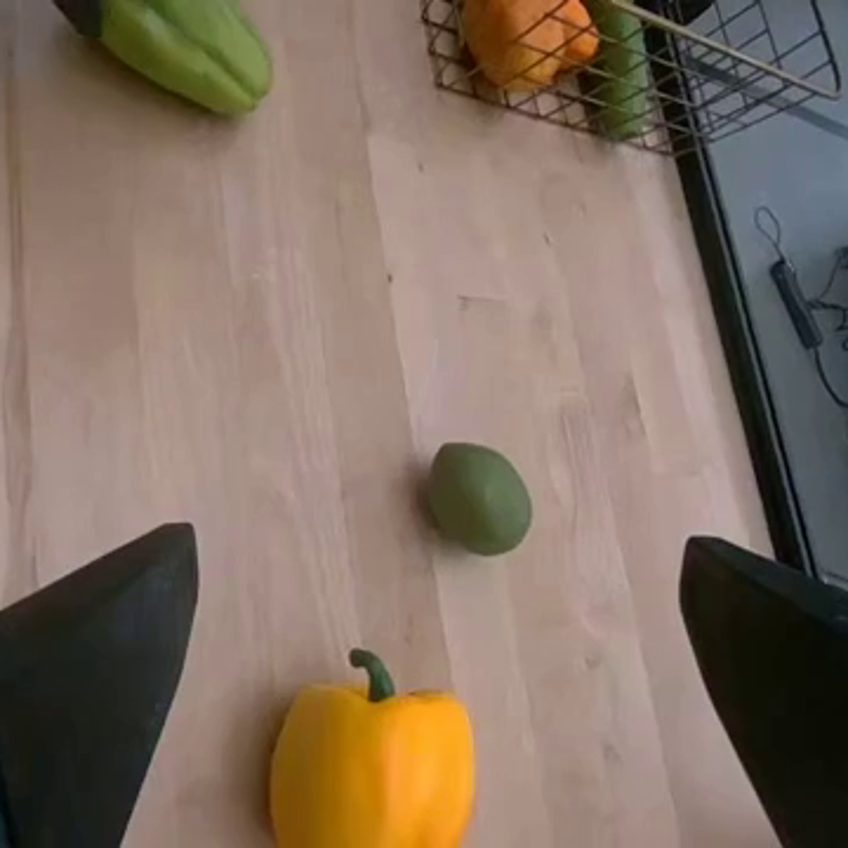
Is the green fruit located at <479, 495>'s width under 5 inches?
yes

Of the green fruit located at <479, 495> and the yellow pepper located at <375, 754>, which has the smaller depth?
yellow pepper

